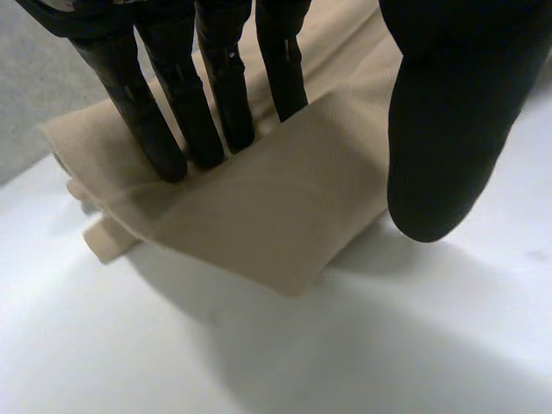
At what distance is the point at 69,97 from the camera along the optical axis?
1.698 ft

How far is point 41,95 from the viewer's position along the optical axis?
0.49 metres

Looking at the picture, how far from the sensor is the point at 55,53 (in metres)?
0.49

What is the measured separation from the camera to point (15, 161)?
1.627 feet

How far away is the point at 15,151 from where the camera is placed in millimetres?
492

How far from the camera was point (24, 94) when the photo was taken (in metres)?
0.48

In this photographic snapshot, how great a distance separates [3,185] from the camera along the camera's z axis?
486 mm

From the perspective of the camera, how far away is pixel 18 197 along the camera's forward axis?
0.40 metres
